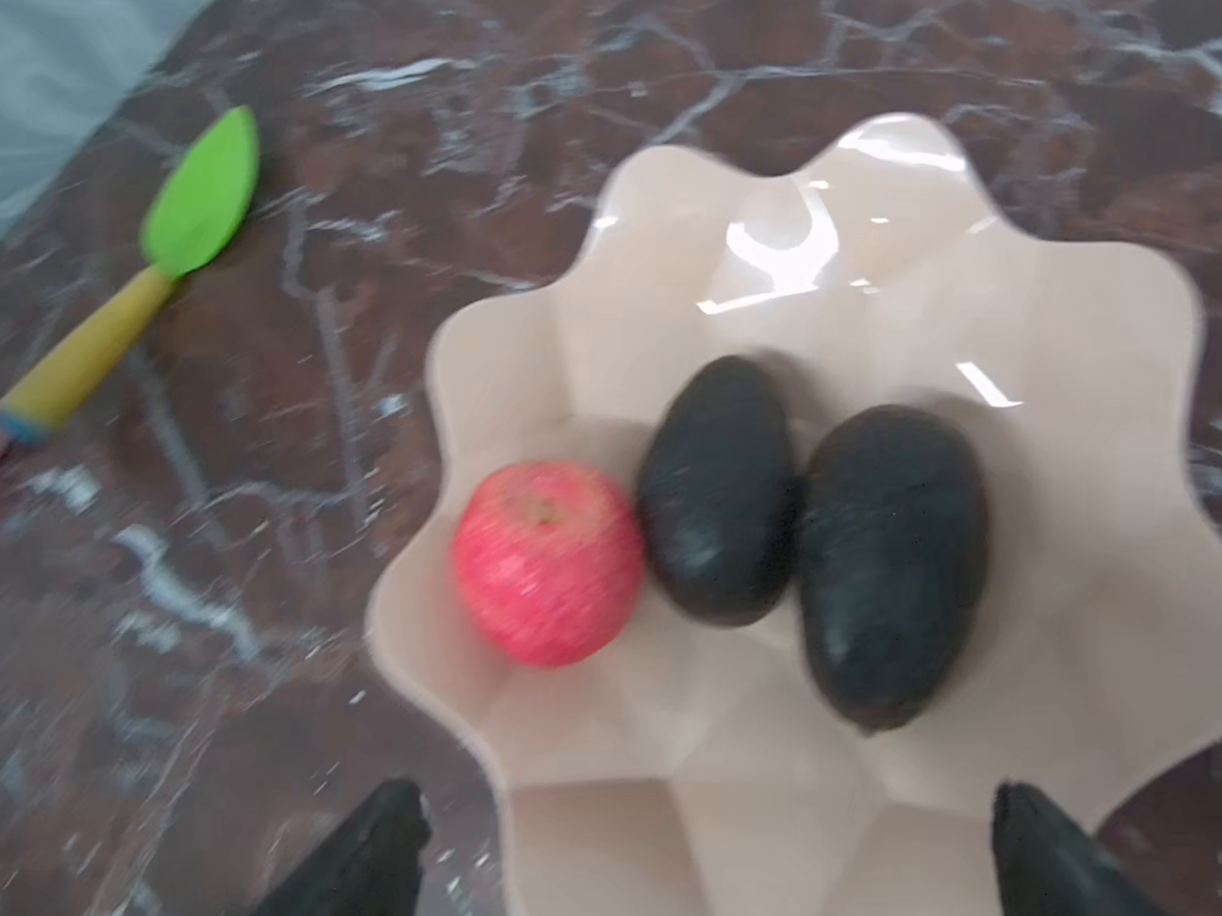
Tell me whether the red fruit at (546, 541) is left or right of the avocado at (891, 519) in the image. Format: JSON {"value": "left"}
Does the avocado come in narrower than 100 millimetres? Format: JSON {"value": true}
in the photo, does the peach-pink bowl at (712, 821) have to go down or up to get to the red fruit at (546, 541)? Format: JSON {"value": "up"}
